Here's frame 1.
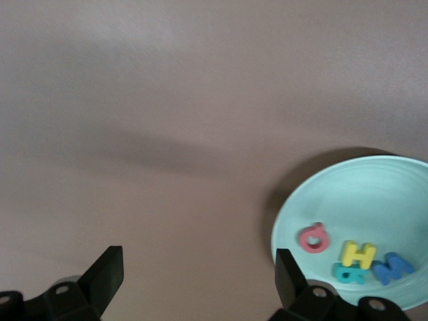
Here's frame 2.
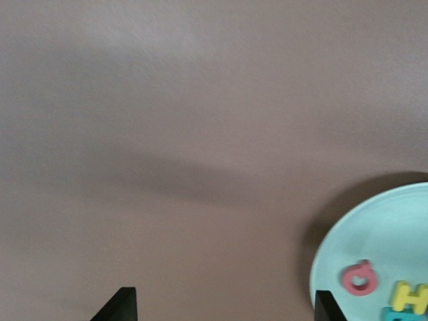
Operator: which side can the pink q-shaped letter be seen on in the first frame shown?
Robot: right
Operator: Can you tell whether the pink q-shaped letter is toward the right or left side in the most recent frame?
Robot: right
